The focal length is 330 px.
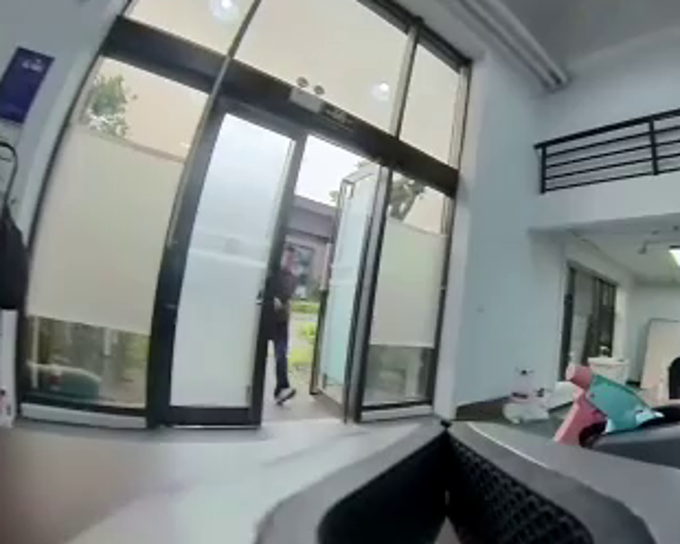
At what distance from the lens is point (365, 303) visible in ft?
9.612

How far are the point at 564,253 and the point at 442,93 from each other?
2.991 metres

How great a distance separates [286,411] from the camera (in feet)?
9.649

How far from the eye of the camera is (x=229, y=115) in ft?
8.125

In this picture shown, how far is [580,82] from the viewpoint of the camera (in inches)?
135.85

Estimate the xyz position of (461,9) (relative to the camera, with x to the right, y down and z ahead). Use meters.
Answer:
(1.211, -3.109, 3.110)

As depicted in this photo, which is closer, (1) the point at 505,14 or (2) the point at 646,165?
(2) the point at 646,165

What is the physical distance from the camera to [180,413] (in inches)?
91.04

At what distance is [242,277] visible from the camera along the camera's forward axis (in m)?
2.558

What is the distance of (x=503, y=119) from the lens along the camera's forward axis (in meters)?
3.554

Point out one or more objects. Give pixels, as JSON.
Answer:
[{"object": "bottle", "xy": [615, 402]}]

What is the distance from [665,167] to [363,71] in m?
3.438

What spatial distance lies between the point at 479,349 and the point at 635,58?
4.359 meters

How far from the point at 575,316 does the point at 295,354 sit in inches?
190.71

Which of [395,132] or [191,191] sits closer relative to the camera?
[191,191]

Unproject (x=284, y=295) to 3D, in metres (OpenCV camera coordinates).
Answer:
(-0.478, 0.195, 2.947)

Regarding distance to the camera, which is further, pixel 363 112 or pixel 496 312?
pixel 496 312

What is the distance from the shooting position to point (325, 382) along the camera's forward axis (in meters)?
3.293
